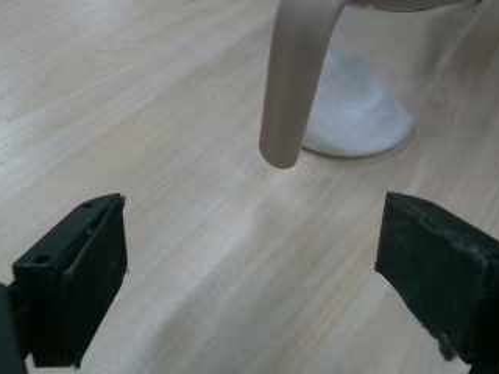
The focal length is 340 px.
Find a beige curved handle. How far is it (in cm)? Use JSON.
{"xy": [304, 19], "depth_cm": 9.7}
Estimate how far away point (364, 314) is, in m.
0.129
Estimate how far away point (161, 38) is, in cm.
24.5
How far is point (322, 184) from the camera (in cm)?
16.6
